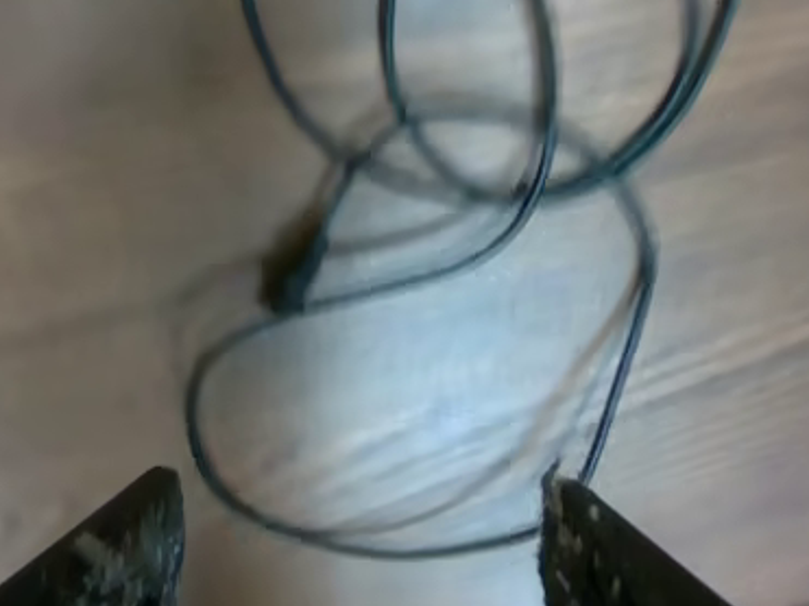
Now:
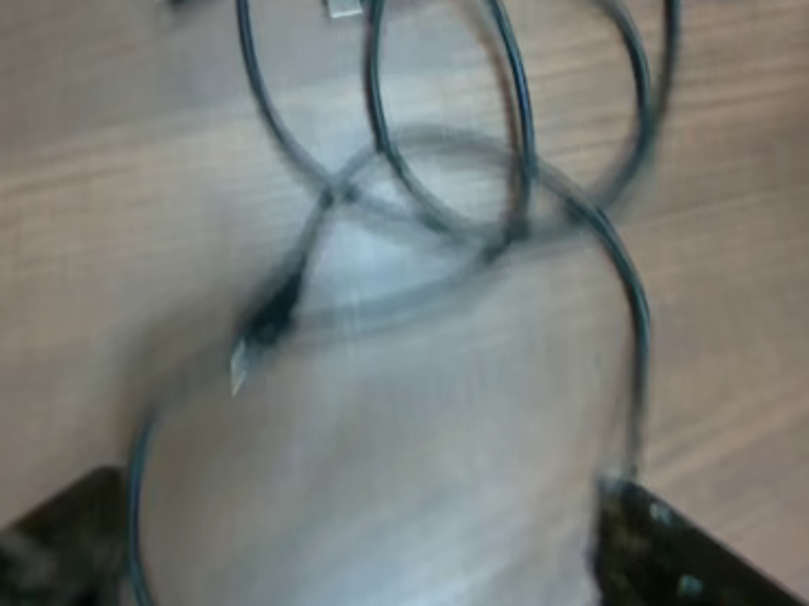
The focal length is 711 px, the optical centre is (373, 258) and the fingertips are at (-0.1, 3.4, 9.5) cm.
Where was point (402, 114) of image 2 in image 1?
[422, 85]
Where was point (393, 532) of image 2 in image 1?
[407, 433]
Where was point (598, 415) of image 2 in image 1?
[595, 344]
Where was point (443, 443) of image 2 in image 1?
[451, 367]
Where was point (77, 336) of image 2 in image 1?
[125, 291]
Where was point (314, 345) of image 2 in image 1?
[336, 293]
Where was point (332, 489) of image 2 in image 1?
[356, 402]
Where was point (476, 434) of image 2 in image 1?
[481, 360]
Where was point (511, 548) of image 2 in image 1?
[506, 445]
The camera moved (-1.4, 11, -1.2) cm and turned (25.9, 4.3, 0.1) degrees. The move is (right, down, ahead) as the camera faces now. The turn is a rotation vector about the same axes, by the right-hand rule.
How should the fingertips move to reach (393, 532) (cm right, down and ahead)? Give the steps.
Match in image 1: (407, 433)
Lens distortion: small
Corrected for the turn = (407, 433) rotated by (-25.9, -4.3, -0.1) degrees = (355, 849)
Disparity in y = 849 − 532 = 317 px
Pixels from centre = 849 − 258 = 591 px
Depth = (focal length × move down − pixels from centre × move ahead) / disparity = (711 × 11 − 591 × (-1.2)) / 317 = (7821 − (-709.2)) / 317 = 8530.2 / 317 = 26.9 cm
Right of the camera = (x − centre x) × depth / focal length = (393 − 373) × 26.9 / 711 = 0.8 cm
Down from the camera = (y − centre y) × depth / focal length = (532 − 258) × 26.9 / 711 = 10.4 cm
Offset = (right, down, depth) − fingertips = (0.8, 10.4, 26.9) − (-0.1, 3.4, 9.5) = (0.9, 7.0, 17.4) cm
If I closed now, would that point be between the fingertips? no
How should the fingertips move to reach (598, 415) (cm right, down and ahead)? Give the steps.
Match in image 1: (595, 344)
Lens distortion: small
Corrected for the turn = (595, 344) rotated by (-25.9, -4.3, -0.1) degrees = (571, 709)
Disparity in y = 709 − 415 = 294 px
Pixels from centre = 709 − 258 = 451 px
Depth = (focal length × move down − pixels from centre × move ahead) / disparity = (711 × 11 − 451 × (-1.2)) / 294 = (7821 − (-541.2)) / 294 = 8362.2 / 294 = 28.4 cm
Right of the camera = (x − centre x) × depth / focal length = (598 − 373) × 28.4 / 711 = 9.0 cm
Down from the camera = (y − centre y) × depth / focal length = (415 − 258) × 28.4 / 711 = 6.3 cm
Offset = (right, down, depth) − fingertips = (9.0, 6.3, 28.4) − (-0.1, 3.4, 9.5) = (9.1, 2.9, 18.9) cm
If I closed now, would that point be between the fingertips? no
